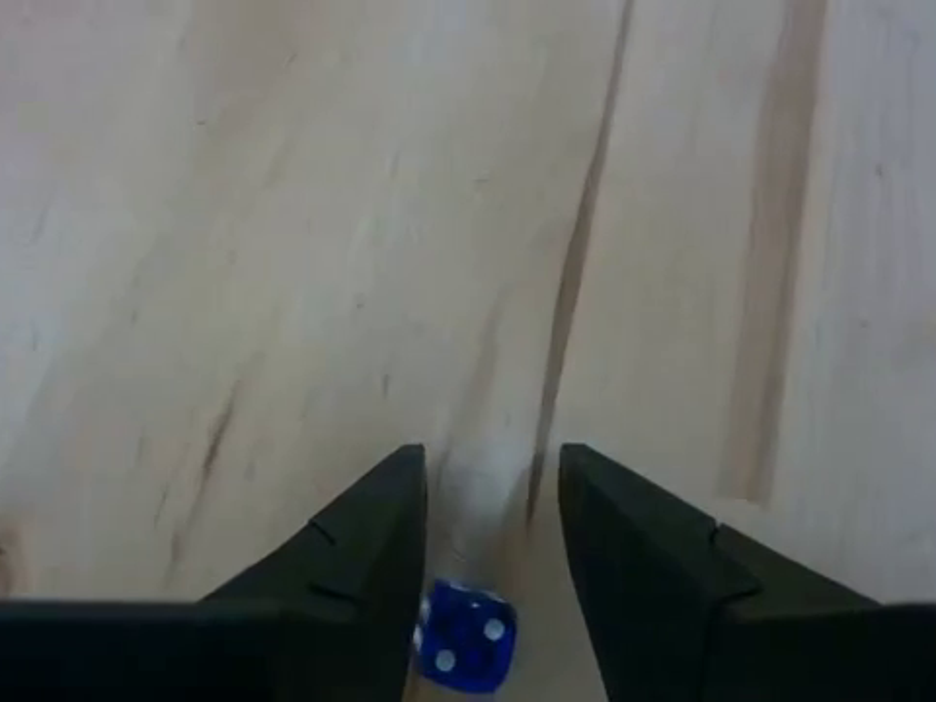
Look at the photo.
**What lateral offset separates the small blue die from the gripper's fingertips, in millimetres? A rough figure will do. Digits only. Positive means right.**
-6

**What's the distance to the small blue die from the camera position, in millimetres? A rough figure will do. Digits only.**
99

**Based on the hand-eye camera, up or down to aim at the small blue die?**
down

